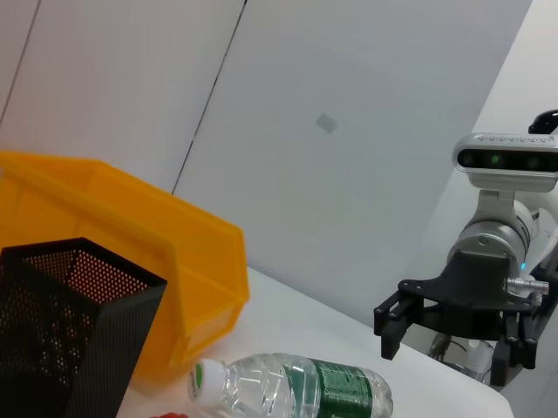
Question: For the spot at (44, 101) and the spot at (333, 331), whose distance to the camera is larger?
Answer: spot at (333, 331)

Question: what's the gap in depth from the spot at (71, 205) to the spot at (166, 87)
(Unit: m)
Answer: 0.313

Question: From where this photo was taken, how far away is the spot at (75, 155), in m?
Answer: 0.613

